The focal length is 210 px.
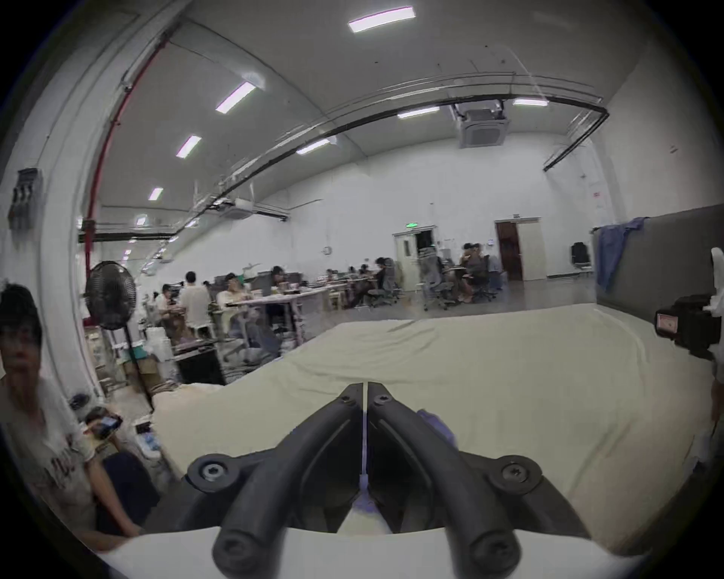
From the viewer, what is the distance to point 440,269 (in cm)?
395.7

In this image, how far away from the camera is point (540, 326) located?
0.882m

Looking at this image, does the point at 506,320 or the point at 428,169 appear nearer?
the point at 506,320

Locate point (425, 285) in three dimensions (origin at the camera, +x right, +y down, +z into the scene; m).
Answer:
(1.216, -0.094, 4.061)

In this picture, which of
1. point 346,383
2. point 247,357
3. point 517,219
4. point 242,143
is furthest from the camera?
point 517,219

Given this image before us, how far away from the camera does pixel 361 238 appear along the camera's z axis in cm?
789.9

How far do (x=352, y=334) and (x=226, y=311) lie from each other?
1.886 m

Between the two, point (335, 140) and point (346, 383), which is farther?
point (335, 140)

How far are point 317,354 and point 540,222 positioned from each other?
7.967 metres

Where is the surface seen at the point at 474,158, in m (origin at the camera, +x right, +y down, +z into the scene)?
(3.893, -4.564, 5.917)

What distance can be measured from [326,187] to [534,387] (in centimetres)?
921.1

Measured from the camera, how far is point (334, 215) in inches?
323.19

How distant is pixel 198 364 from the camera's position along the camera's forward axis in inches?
53.53

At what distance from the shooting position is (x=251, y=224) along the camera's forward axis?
32.798ft

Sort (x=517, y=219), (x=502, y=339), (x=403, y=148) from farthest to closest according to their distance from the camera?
(x=403, y=148)
(x=517, y=219)
(x=502, y=339)

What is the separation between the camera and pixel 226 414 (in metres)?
0.544

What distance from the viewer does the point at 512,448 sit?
0.287 meters

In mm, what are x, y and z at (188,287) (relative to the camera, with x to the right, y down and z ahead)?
(-2598, -44, 2533)

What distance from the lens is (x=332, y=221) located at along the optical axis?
27.172 feet

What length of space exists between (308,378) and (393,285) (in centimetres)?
450.5

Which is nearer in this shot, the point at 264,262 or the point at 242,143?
the point at 242,143

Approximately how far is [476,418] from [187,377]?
1889 mm

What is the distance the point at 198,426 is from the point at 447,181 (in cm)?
806.4
